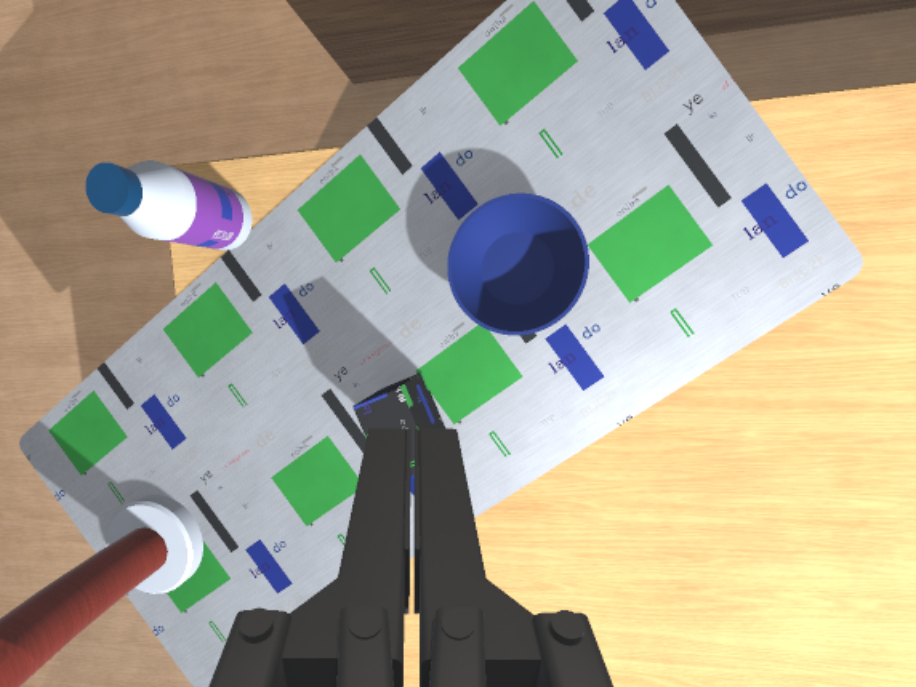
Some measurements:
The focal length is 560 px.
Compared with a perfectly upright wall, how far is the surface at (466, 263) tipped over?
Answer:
Approx. 28°.
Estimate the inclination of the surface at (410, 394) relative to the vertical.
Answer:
Approx. 1°.
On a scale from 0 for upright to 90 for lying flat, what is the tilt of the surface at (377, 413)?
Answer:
Approx. 90°.
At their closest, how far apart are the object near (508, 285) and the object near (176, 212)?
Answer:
Approx. 17.4 centimetres.
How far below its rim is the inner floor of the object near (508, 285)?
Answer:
Approx. 3.8 centimetres.
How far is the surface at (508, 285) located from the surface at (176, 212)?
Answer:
Approx. 24.1 centimetres.
